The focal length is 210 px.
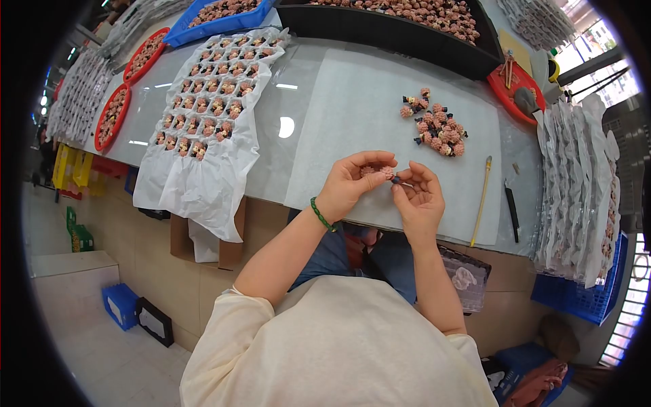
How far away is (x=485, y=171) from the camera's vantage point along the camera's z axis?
0.33 m

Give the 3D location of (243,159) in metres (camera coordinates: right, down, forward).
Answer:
(-0.159, -0.071, 0.314)

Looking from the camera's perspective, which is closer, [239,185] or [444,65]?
[239,185]

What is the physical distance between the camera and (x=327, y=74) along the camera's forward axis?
1.137ft

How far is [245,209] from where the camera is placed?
1023mm

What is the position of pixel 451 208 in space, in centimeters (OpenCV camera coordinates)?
(19.4, 1.0, 32.6)

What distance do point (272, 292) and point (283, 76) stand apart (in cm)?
38.5

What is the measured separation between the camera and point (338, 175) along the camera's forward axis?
0.899 ft

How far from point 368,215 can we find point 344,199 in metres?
0.07

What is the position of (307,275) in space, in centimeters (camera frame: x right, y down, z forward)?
(-7.6, 17.1, 47.1)

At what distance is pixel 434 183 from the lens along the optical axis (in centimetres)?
26.3

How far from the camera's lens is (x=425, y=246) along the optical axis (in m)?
0.27

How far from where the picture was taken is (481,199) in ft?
1.06

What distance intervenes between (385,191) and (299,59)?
0.32 m

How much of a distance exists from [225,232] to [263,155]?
14.7 cm

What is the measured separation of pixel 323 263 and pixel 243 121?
353 millimetres

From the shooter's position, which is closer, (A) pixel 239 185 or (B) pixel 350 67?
(A) pixel 239 185

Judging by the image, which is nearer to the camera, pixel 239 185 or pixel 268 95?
pixel 239 185

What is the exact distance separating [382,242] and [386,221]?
0.24m

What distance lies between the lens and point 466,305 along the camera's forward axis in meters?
0.84

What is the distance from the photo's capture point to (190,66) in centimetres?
31.6
